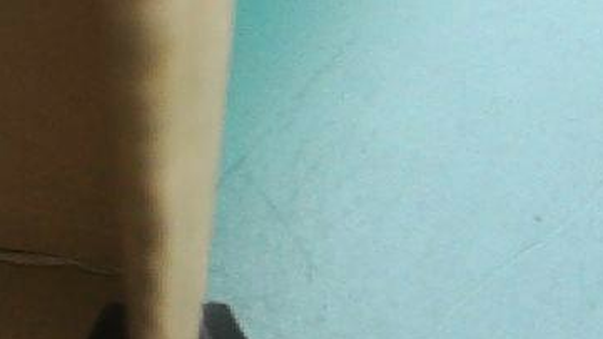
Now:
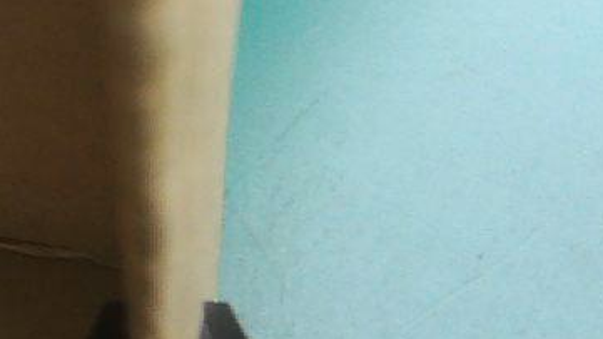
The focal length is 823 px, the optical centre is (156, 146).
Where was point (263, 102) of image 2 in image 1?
[279, 56]
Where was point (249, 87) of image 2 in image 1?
[263, 40]
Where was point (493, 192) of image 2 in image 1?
[550, 145]
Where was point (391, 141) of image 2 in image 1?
[429, 92]
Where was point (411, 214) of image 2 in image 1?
[456, 174]
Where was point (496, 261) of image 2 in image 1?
[558, 223]
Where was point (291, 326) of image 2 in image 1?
[322, 309]
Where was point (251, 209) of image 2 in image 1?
[271, 177]
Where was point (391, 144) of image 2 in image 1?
[429, 96]
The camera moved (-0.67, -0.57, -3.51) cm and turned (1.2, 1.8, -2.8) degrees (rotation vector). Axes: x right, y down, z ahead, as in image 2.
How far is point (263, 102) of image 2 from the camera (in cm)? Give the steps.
Match in image 1: (279, 56)
Lens distortion: small
Without the rotation = (279, 56) rotated by (-1.2, -1.8, 2.8) degrees = (256, 79)
Parallax in y = 79 - 102 = -23 px
Pixels from centre = 79 - 146 = -67 px
Depth = (focal length × move down - pixels from centre × move ahead) / parallax = (823 × (-0.57) - (-67) × (-3.51)) / (-23) = (-469.11 - 235.17) / (-23) = -704.28 / (-23) = 30.6 cm
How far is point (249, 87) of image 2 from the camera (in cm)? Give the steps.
Match in image 1: (263, 40)
Lens distortion: small
Without the rotation = (263, 40) rotated by (-1.2, -1.8, 2.8) degrees = (241, 63)
Parallax in y = 63 - 87 = -24 px
Pixels from centre = 63 - 146 = -83 px
Depth = (focal length × move down - pixels from centre × move ahead) / parallax = (823 × (-0.57) - (-83) × (-3.51)) / (-24) = (-469.11 - 291.33) / (-24) = -760.44 / (-24) = 31.7 cm
